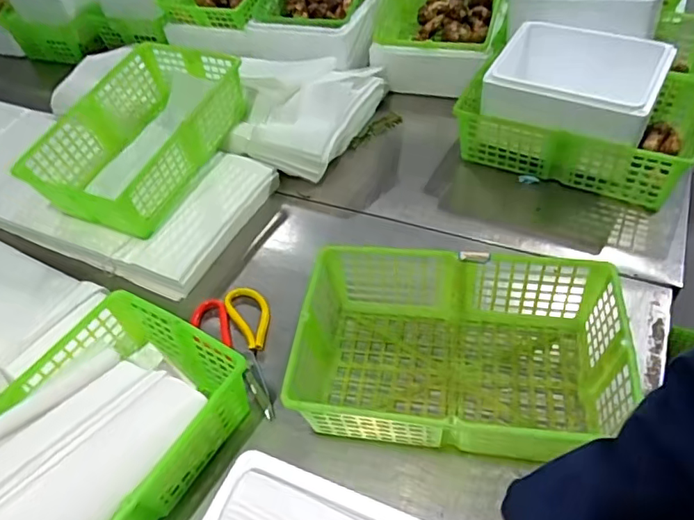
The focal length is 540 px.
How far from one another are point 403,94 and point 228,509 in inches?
30.67

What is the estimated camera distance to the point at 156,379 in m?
0.60

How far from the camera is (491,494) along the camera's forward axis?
55.1cm

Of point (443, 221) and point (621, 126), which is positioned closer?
point (621, 126)

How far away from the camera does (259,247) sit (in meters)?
0.82

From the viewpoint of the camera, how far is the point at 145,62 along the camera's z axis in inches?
36.62

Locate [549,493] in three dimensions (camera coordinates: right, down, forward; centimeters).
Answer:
(12.4, 14.3, 32.9)

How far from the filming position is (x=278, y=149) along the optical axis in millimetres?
869

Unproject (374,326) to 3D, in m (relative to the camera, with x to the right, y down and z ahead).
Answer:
(0.036, 0.086, 0.696)

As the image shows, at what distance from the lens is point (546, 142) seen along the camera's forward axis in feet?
2.54

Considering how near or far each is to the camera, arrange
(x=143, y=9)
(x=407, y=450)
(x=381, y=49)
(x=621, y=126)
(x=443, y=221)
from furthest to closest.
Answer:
(x=143, y=9) > (x=381, y=49) > (x=443, y=221) > (x=621, y=126) > (x=407, y=450)

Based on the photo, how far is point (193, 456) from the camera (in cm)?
56.5

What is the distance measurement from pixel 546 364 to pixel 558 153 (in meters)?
0.32

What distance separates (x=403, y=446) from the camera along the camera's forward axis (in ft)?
1.94

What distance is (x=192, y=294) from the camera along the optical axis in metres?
0.77

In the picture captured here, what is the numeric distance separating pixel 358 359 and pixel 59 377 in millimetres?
344

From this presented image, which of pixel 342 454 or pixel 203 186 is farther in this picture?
pixel 203 186

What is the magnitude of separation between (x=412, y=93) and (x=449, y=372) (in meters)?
0.59

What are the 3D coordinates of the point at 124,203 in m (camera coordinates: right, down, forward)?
(-0.310, -0.079, 0.749)

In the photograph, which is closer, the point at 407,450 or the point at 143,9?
the point at 407,450

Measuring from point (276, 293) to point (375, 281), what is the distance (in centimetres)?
15.5

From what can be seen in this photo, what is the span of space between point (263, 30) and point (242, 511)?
868 mm

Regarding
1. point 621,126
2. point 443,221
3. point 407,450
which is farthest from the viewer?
point 443,221
